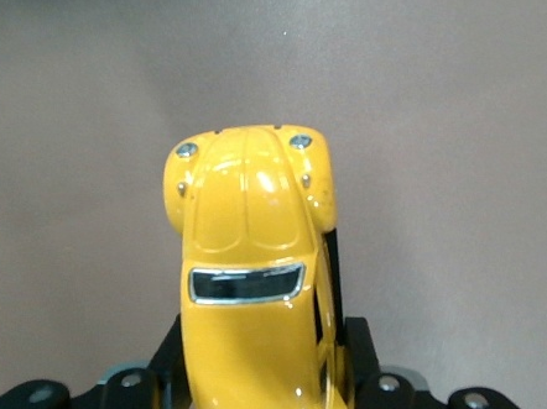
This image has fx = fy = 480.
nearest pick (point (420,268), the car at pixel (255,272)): the car at pixel (255,272)
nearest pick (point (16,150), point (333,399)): point (333,399)
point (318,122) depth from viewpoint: 11.0 inches
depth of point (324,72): 10.7 inches
